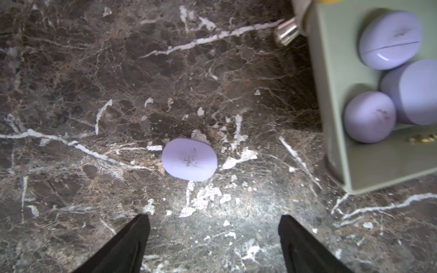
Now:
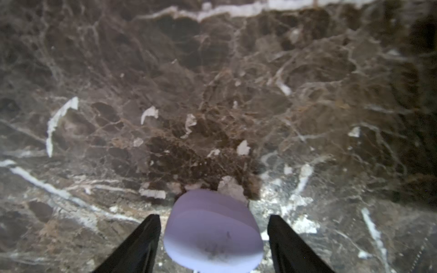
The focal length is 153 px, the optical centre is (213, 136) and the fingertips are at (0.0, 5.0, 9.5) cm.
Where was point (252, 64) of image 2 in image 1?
[196, 68]
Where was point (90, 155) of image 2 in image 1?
[118, 130]
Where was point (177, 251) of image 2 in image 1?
[170, 165]
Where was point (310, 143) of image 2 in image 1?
[236, 102]
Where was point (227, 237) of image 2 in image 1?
[194, 151]
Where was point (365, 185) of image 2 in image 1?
[275, 121]
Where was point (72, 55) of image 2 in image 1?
[109, 79]
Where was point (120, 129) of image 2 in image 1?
[134, 112]
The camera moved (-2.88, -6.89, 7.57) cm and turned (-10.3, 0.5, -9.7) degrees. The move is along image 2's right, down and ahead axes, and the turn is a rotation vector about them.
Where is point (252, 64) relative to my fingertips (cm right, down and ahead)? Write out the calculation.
Same point in image 1: (196, 68)
Lens distortion: small
Without the rotation = (196, 68) rotated by (10.3, -0.5, 9.7) degrees = (208, 30)
Disparity in x = 208 - 252 = -44 px
Pixels from centre = 208 - 213 = -5 px
Depth = (focal length × move right - pixels from centre × move ahead) / disparity = (153 × (-2.88) - (-5) × 7.57) / (-44) = (-440.64 - (-37.85)) / (-44) = -402.79 / (-44) = 9.2 cm
Right of the camera ≈ 2.3 cm
Down from the camera ≈ -4.0 cm
From the fingertips = (right, down, depth) - fingertips = (2.3, -4.0, 9.2) - (0.0, 5.0, 9.5) = (2.3, -9.0, -0.3) cm
If I closed now, would that point be between the fingertips? no
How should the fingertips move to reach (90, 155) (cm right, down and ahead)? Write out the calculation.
Same point in image 1: (118, 130)
Lens distortion: small
Without the rotation = (118, 130) rotated by (10.3, -0.5, 9.7) degrees = (118, 85)
Disparity in y = 85 - 155 = -70 px
Pixels from centre = 85 - 136 = -51 px
Depth = (focal length × move down - pixels from centre × move ahead) / disparity = (153 × (-6.89) - (-51) × 7.57) / (-70) = (-1054.17 - (-386.07)) / (-70) = -668.1 / (-70) = 9.5 cm
Right of the camera = (x - centre x) × depth / focal length = (90 - 213) × 9.5 / 153 = -7.6 cm
Down from the camera = (y - centre y) × depth / focal length = (155 - 136) × 9.5 / 153 = 1.2 cm
From the fingertips = (right, down, depth) - fingertips = (-7.6, 1.2, 9.5) - (0.0, 5.0, 9.5) = (-7.6, -3.8, 0.0) cm
If I closed now, would that point be between the fingertips? no
